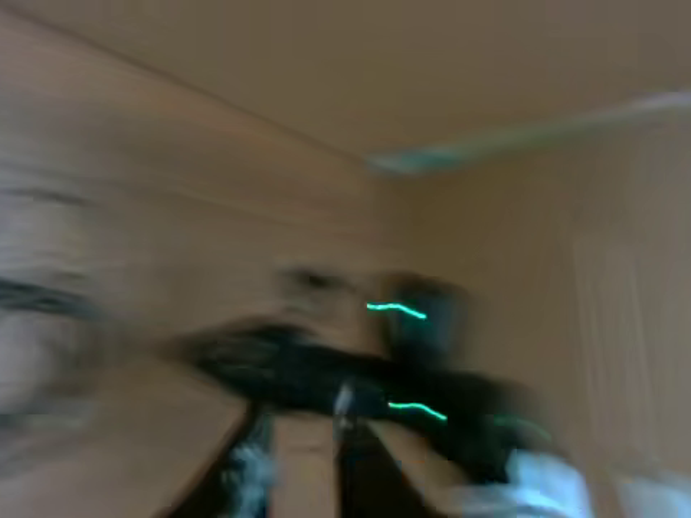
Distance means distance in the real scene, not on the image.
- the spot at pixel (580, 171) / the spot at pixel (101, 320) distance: 86.6 cm
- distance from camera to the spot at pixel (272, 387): 34.4 cm
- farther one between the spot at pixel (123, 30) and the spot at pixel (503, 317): the spot at pixel (503, 317)
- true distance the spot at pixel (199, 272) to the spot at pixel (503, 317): 63.4 cm
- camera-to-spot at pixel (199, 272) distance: 64.0 cm
